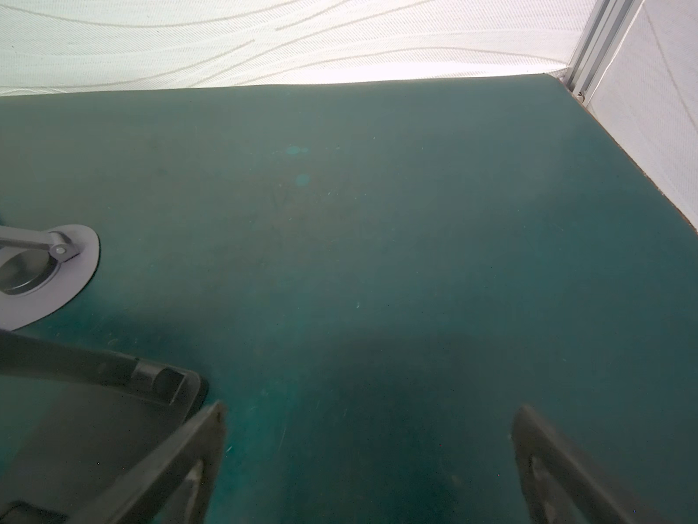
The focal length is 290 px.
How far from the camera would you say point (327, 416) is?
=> Around 15.4 cm.
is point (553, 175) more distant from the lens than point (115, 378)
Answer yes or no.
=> Yes.
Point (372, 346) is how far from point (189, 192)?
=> About 20.2 cm, straight-line.
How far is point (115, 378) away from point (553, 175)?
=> ~32.3 cm
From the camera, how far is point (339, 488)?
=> Point (339, 488) sits about 13.7 cm away.
